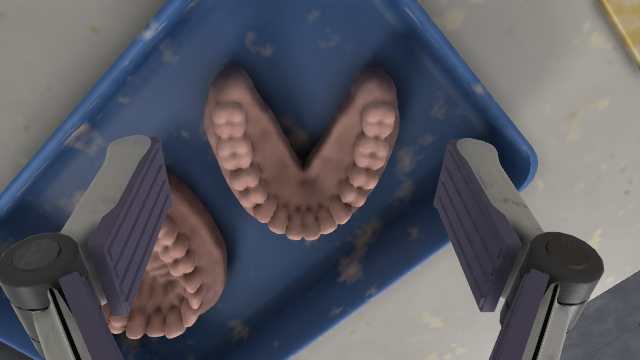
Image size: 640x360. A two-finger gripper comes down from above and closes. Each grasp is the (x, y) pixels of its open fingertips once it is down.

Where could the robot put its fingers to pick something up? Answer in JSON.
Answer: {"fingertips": [[207, 178], [418, 107]]}

